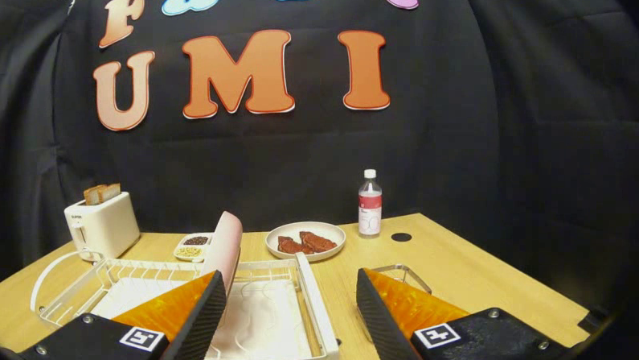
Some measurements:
Query: Roughly how much farther back than the dish rack at column 321, row 320 is the spot at pixel column 189, row 277?
A. 38.7 cm B. 8.9 cm C. 14.5 cm D. 23.7 cm
Result: D. 23.7 cm
Query: The wooden table at column 490, row 276 or the spot at pixel column 336, row 132: which one is farther away from the camera?
A. the wooden table at column 490, row 276 B. the spot at pixel column 336, row 132
Result: B. the spot at pixel column 336, row 132
Query: hey which is further back, the spot at pixel column 302, row 138 or the spot at pixel column 495, row 258
A. the spot at pixel column 302, row 138 B. the spot at pixel column 495, row 258
Result: A. the spot at pixel column 302, row 138
Query: Say the depth of the spot at pixel column 377, row 169.
A. 268.7 cm B. 45.2 cm C. 81.9 cm D. 148.3 cm
Result: C. 81.9 cm
Query: How far is the wooden table at column 490, row 276 from the dish rack at column 321, row 320?
A. 37.4 cm B. 23.5 cm
Result: A. 37.4 cm
Query: Seen from the camera, which is farther off, the spot at pixel column 342, row 47 or the spot at pixel column 458, row 281?
A. the spot at pixel column 342, row 47 B. the spot at pixel column 458, row 281
Result: A. the spot at pixel column 342, row 47
Query: Measure the spot at pixel column 336, row 132 to the spot at pixel column 458, row 281, straight line.
A. 202.6 cm B. 380.8 cm C. 57.3 cm D. 107.8 cm
Result: C. 57.3 cm
